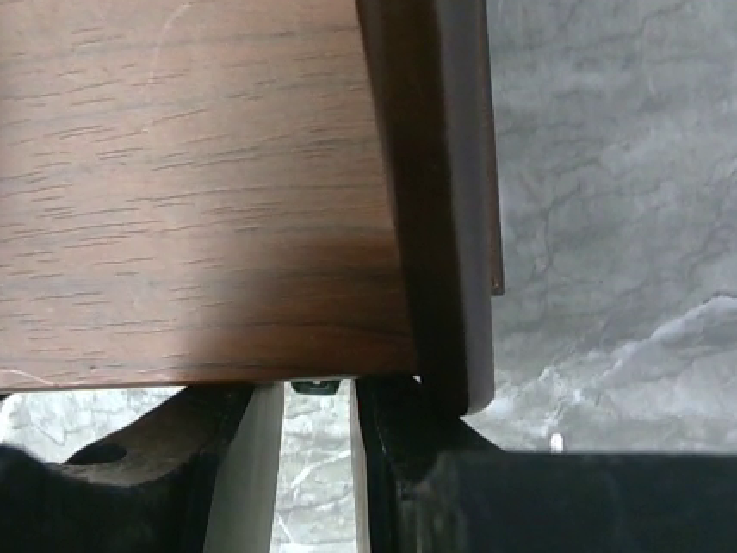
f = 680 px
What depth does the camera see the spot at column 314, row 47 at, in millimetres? I'd say 77 millimetres.
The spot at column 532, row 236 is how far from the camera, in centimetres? Depth: 16.9 centimetres.
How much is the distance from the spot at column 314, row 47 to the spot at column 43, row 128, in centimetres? It comes to 3.7 centimetres.
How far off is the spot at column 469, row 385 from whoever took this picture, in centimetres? 8.9 centimetres from the camera.
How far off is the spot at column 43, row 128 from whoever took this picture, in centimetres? Maybe 8.4 centimetres.
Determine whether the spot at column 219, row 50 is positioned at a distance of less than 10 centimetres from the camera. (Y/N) Y
